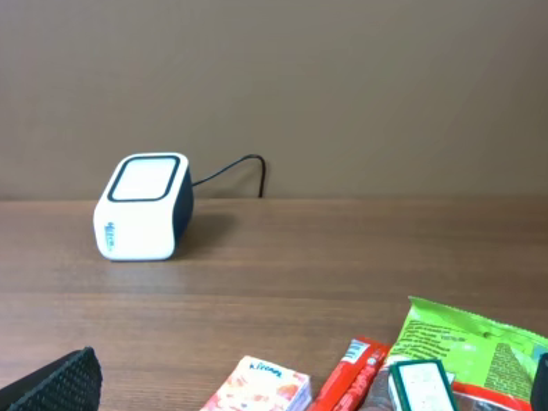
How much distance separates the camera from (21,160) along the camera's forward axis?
70.4cm

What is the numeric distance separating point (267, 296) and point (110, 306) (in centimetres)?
15.0

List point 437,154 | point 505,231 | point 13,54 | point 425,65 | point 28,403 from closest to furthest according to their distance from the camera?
point 28,403 → point 505,231 → point 425,65 → point 437,154 → point 13,54

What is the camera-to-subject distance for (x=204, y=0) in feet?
1.824

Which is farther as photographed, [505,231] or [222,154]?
[222,154]

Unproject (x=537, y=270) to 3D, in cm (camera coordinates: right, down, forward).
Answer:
(26.4, 6.5, 42.6)

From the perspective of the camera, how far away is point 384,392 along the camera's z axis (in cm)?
28.6

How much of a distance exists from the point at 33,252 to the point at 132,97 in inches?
9.13

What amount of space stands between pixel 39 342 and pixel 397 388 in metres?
0.315

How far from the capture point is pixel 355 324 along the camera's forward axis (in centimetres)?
38.5

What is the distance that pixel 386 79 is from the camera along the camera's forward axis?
0.554m

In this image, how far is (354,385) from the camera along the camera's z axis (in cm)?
29.1

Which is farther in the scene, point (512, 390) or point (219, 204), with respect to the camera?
point (219, 204)

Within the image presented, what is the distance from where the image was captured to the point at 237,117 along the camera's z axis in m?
0.612

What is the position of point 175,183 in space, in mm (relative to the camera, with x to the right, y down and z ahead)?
(-111, -24, 527)

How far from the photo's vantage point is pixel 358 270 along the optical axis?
45.8 cm

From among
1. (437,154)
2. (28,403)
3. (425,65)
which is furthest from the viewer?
(437,154)

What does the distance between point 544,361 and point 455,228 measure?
1.512ft

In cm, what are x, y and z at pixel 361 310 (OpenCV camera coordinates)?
(7.9, 9.5, 40.0)

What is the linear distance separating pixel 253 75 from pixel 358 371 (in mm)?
406

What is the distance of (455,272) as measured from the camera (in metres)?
0.436

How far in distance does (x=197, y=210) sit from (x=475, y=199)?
1.236 ft

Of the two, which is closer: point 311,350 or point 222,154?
point 311,350
